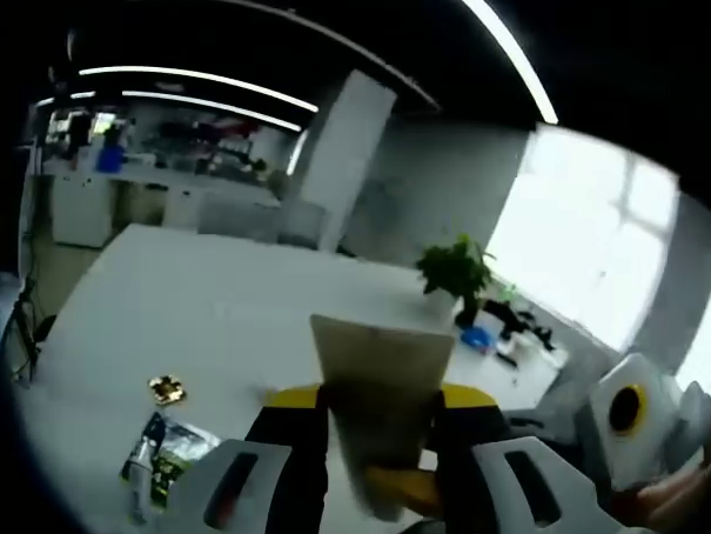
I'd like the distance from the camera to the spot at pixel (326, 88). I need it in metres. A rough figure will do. 2.6 m
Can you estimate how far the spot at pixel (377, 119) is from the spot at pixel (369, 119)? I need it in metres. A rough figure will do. 0.1 m
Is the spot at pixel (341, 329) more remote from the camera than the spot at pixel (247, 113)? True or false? False
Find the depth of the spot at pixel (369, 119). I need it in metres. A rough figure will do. 2.5 m
